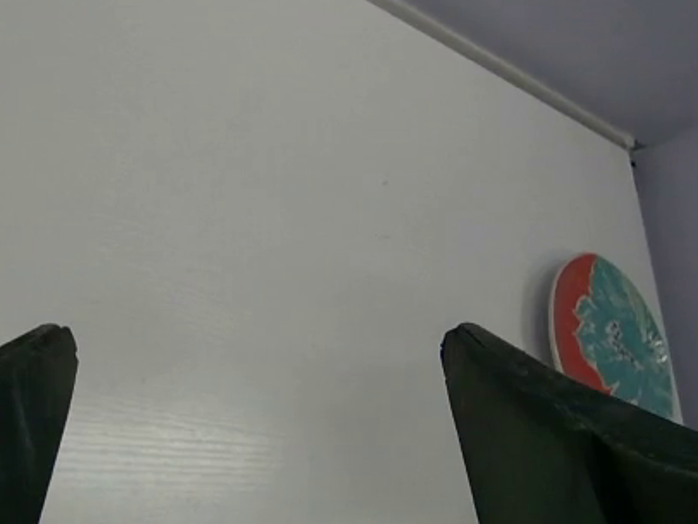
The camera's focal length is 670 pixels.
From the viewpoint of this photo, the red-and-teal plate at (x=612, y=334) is 0.715 m away.
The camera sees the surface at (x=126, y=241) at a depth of 0.392 m.
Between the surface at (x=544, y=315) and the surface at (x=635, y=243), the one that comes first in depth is the surface at (x=544, y=315).
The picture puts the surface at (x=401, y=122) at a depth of 0.610 m.
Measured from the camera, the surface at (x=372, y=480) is 0.463 m away.
